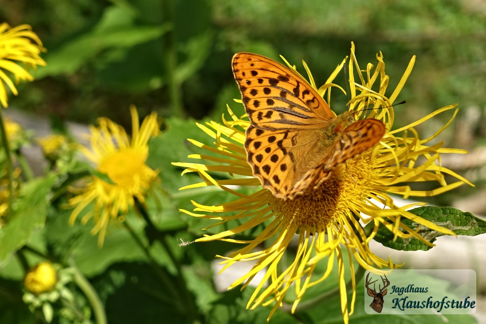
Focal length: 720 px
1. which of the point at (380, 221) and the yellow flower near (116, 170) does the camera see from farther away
The farther one is the yellow flower near (116, 170).
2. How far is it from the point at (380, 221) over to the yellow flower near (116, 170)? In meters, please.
Roughly 0.151 m.
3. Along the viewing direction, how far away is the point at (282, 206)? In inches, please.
It's 9.9 in away.
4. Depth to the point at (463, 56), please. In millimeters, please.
Its depth is about 497 mm.
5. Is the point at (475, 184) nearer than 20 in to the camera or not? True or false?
true
